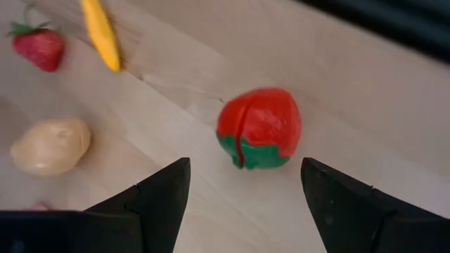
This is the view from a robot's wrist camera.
- Operator question: is the tan plastic potato on the right of the gripper?
= No.
- If I want the fingers aimed exactly at the strawberry seen at (38, 41), how do I shift them without going forward? (Unit: inches) Just the number. Positive means left and down.
= (6.3, -2.3)
- Forward gap along the approach axis between gripper tips and the tan plastic potato? (Unit: inches) Just the number.
= 2.1
- How far to go forward till I'm level with the strawberry seen at (38, 41)? (Unit: inches) Just the number.
= 3.7
